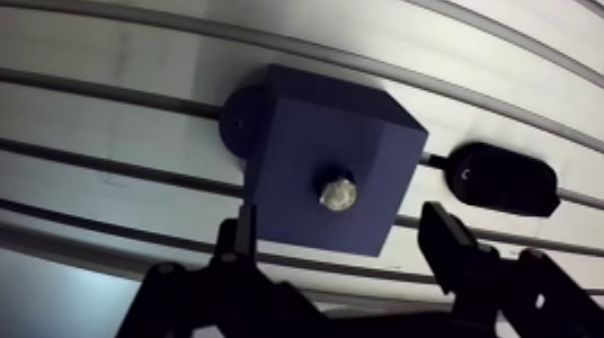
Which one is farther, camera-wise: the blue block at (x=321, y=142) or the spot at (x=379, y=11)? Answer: That's the spot at (x=379, y=11).
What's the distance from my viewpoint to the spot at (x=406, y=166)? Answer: I'd estimate 20.8 centimetres.
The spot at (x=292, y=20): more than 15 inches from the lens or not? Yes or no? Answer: no
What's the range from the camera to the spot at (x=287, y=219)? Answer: Roughly 21.2 centimetres from the viewpoint.
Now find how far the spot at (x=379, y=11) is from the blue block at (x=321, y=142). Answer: I'd say 9.9 centimetres.
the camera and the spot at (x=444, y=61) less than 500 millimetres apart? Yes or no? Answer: yes
